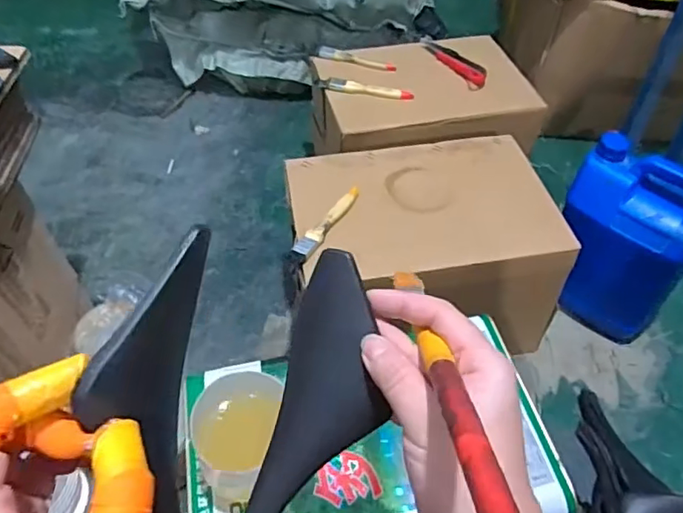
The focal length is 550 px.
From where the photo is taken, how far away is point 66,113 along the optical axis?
1260 millimetres

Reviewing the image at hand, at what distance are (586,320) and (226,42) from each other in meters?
0.956

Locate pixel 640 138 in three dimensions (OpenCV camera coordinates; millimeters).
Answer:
(540, -212, 972)

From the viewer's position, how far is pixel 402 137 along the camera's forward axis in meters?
0.857

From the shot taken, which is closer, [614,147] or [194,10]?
[614,147]

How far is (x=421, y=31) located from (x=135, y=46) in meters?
0.767

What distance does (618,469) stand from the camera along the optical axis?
26.31 inches

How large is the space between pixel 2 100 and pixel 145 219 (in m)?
0.482

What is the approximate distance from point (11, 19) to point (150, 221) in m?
0.839

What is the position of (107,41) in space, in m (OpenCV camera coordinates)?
(-0.607, -0.559, 1.453)

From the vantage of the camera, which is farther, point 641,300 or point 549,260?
point 641,300

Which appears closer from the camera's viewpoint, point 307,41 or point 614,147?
point 614,147

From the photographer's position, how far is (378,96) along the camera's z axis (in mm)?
896

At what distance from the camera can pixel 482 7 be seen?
1385mm

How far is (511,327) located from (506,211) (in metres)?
0.169

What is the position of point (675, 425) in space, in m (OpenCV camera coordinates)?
(0.491, 0.248, 0.795)

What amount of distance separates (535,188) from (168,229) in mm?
670

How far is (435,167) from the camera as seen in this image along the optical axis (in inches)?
30.98

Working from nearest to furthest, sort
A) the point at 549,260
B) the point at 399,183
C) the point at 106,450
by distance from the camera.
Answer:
the point at 106,450 < the point at 549,260 < the point at 399,183

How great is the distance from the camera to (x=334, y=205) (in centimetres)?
73.6

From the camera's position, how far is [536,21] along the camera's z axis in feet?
3.477

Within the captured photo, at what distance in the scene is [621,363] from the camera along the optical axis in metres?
0.861

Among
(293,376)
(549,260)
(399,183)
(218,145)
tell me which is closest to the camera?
(293,376)
